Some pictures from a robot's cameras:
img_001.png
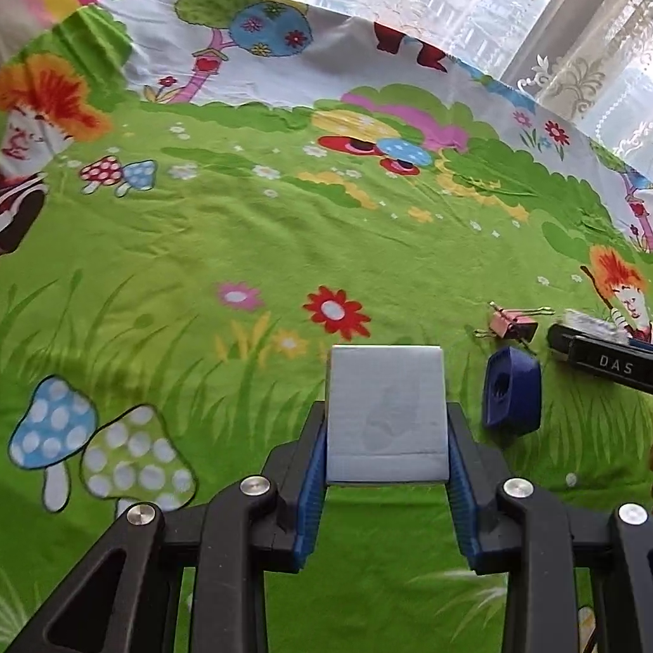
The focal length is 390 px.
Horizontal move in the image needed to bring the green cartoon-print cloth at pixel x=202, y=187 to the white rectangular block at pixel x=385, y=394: right.
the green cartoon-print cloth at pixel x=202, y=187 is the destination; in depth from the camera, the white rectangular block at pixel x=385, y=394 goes farther
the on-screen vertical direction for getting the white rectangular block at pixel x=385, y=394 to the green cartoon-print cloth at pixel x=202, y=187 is up
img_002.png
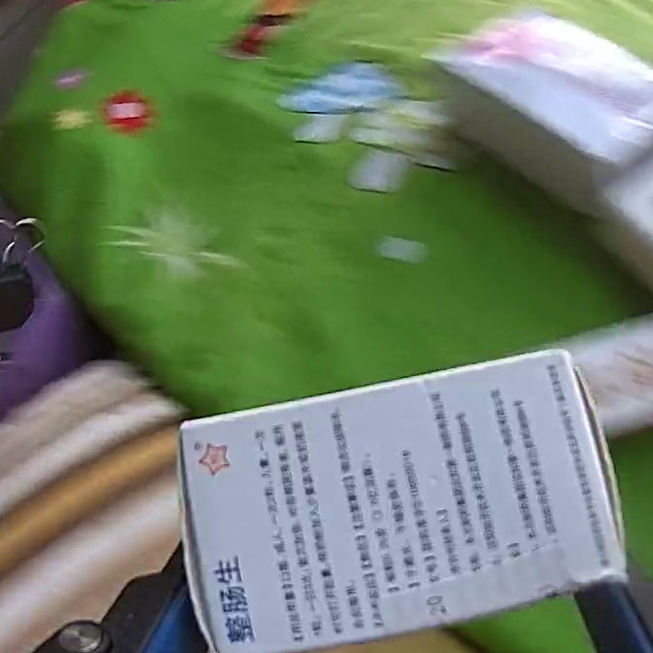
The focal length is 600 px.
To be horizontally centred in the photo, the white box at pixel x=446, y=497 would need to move left.
